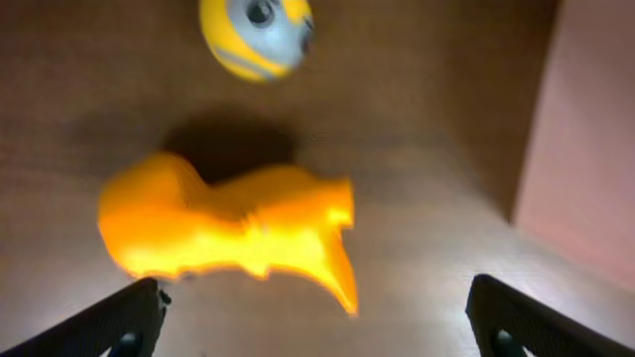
Question: How far does the yellow toy at (256, 30) sit to either side of the jaws? Round it.
Answer: I'd say 3cm to the left.

Question: What's the forward offset of the yellow toy at (256, 30) from the fingertips along the tool axis? Round it.
Answer: About 10cm, forward only.

Question: Where is the yellow toy at (256, 30) vertically relative to where my hand is pointing, in the wrist camera image? Round it.
Answer: Looks like 7cm up.

